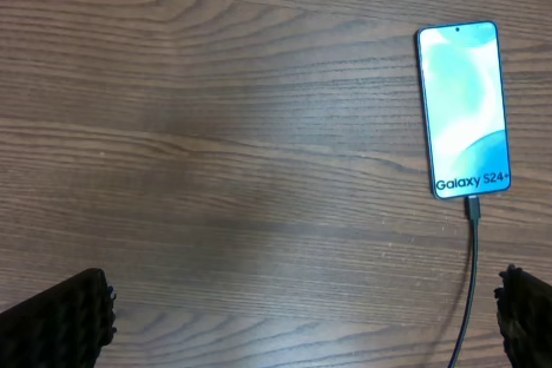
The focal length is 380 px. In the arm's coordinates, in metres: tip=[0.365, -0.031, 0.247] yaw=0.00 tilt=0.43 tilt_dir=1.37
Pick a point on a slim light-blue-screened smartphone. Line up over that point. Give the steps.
Slim light-blue-screened smartphone: pixel (458, 47)
Where the gripper would land: (268, 182)
Offset right in the image ≈ 0.169 m
Offset up in the image ≈ 0.124 m
Image right, in the arm's axes = (cos(yaw), sin(yaw)) = (cos(0.00), sin(0.00)) = (1.000, 0.000)
Image up, in the arm's axes = (-sin(yaw), cos(yaw)) = (0.000, 1.000)
Move = offset right × image right + offset up × image up = 0.169 × (1.000, 0.000) + 0.124 × (0.000, 1.000) = (0.169, 0.124) m
New position = tip + move = (0.365, -0.031) + (0.169, 0.124) = (0.534, 0.093) m
Length of the move = √(0.169² + 0.124²) = 0.210 m
Lined up before the move (within 0.02 m)? 0.210 ≥ 0.02, so no
